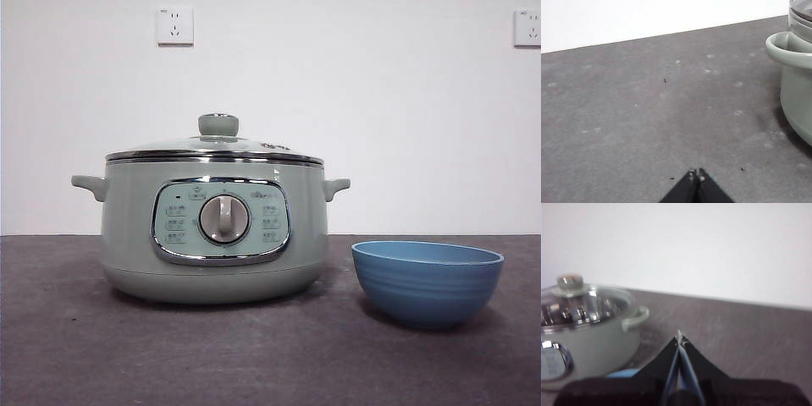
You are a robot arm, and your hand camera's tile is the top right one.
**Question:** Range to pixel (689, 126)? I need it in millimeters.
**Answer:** Approx. 388 mm.

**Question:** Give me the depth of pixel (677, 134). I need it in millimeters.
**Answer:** Approx. 377 mm.

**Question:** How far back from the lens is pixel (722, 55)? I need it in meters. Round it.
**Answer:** Approx. 0.59 m.

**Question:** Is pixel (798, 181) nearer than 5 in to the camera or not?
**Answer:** No.

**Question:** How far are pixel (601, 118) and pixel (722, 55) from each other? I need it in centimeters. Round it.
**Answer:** Approx. 27 cm.

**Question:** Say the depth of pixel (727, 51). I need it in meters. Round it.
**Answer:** Approx. 0.61 m.

